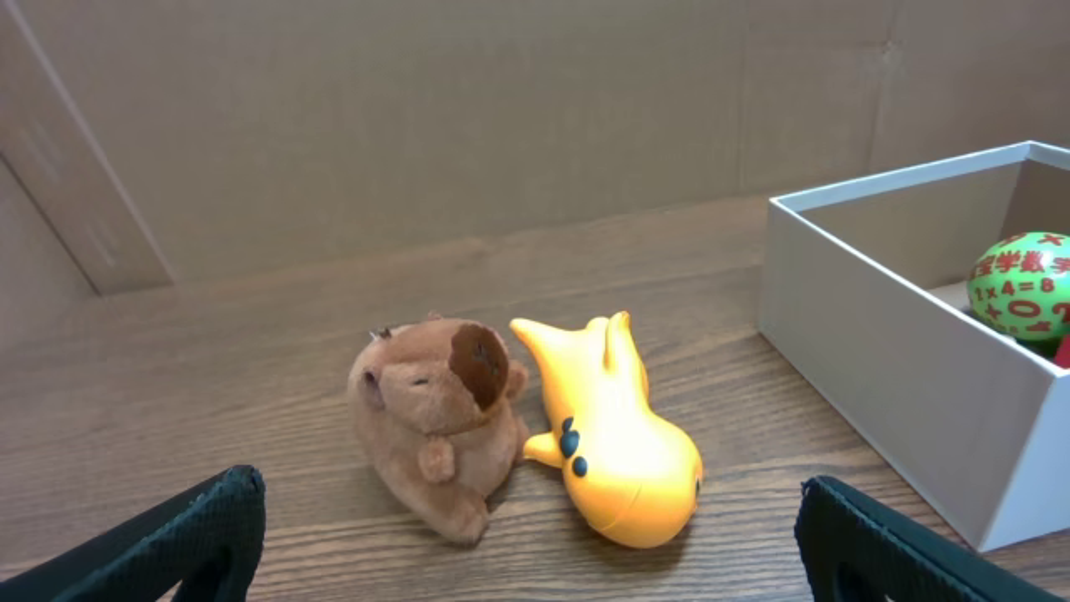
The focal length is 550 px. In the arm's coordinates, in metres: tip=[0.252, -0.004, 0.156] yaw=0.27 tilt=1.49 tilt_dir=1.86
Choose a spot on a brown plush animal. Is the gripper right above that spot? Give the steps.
Brown plush animal: at (437, 382)
Going straight down, the gripper lands: below the image
Offset right in the image ~ -0.056 m
Offset up in the image ~ 0.128 m
Image right, in the arm's axes = (cos(yaw), sin(yaw)) = (cos(0.27), sin(0.27)) = (0.964, 0.267)
Image up, in the arm's axes = (-sin(yaw), cos(yaw)) = (-0.267, 0.964)
Move = offset right * image right + offset up * image up = -0.056 * (0.964, 0.267) + 0.128 * (-0.267, 0.964) = (-0.088, 0.108) m
New position = tip + move = (0.252, -0.004) + (-0.088, 0.108) = (0.164, 0.104) m
Length of the move = sqrt((-0.088)**2 + 0.108**2) = 0.139 m
Lined up (within 0.02 m)? 0.139 >= 0.02, so no
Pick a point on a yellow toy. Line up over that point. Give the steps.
Yellow toy: at (626, 459)
Going straight down, the gripper lands: below the image
Offset right in the image ~ 0.024 m
Offset up in the image ~ 0.103 m
Image right, in the arm's axes = (cos(yaw), sin(yaw)) = (cos(0.27), sin(0.27)) = (0.964, 0.267)
Image up, in the arm's axes = (-sin(yaw), cos(yaw)) = (-0.267, 0.964)
Move = offset right * image right + offset up * image up = 0.024 * (0.964, 0.267) + 0.103 * (-0.267, 0.964) = (-0.004, 0.106) m
New position = tip + move = (0.252, -0.004) + (-0.004, 0.106) = (0.248, 0.102) m
Length of the move = sqrt((-0.004)**2 + 0.106**2) = 0.106 m
Lined up already (within 0.02 m)? 0.106 >= 0.02, so no
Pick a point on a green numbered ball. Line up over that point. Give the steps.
Green numbered ball: at (1020, 281)
Going straight down, the gripper lands: below the image
Offset right in the image ~ 0.267 m
Offset up in the image ~ 0.211 m
Image right, in the arm's axes = (cos(yaw), sin(yaw)) = (cos(0.27), sin(0.27)) = (0.964, 0.267)
Image up, in the arm's axes = (-sin(yaw), cos(yaw)) = (-0.267, 0.964)
Move = offset right * image right + offset up * image up = 0.267 * (0.964, 0.267) + 0.211 * (-0.267, 0.964) = (0.201, 0.275) m
New position = tip + move = (0.252, -0.004) + (0.201, 0.275) = (0.453, 0.271) m
Length of the move = sqrt(0.201**2 + 0.275**2) = 0.341 m
Lined up already (within 0.02 m)? 0.341 >= 0.02, so no
